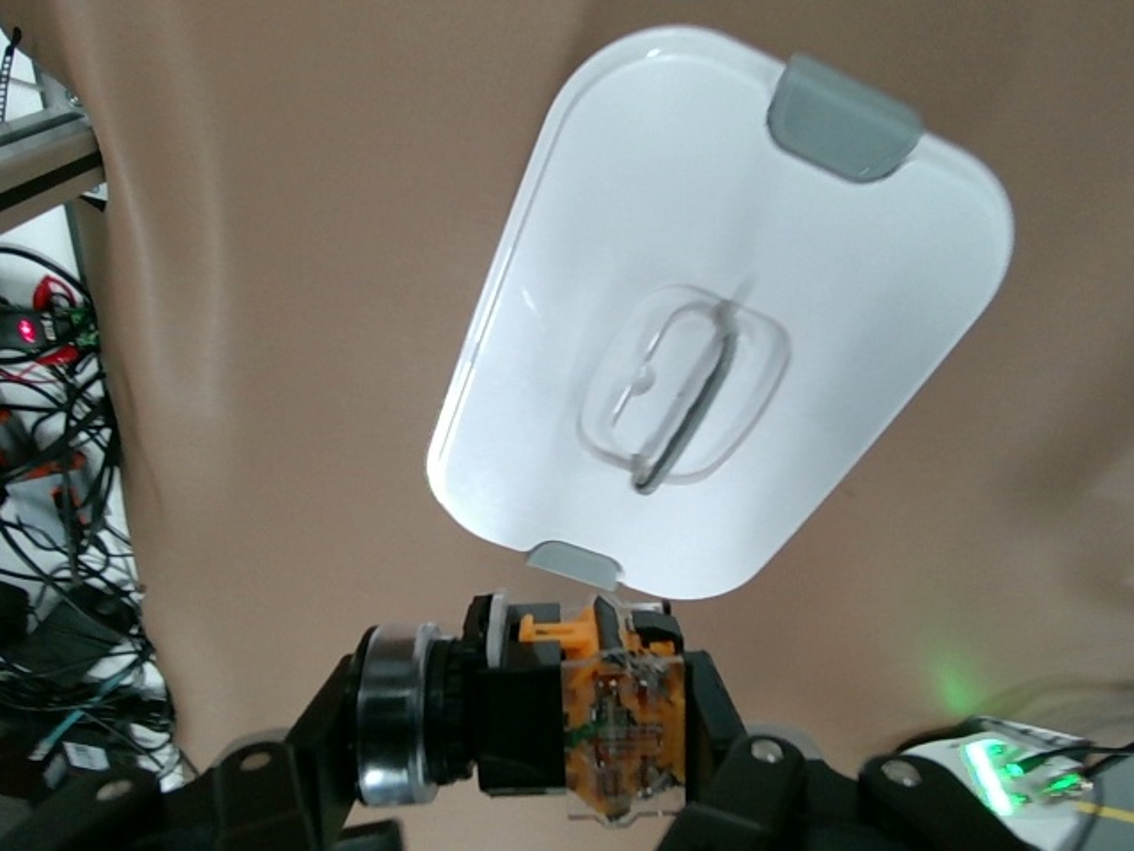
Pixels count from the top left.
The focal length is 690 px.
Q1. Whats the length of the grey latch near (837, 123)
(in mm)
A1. 65

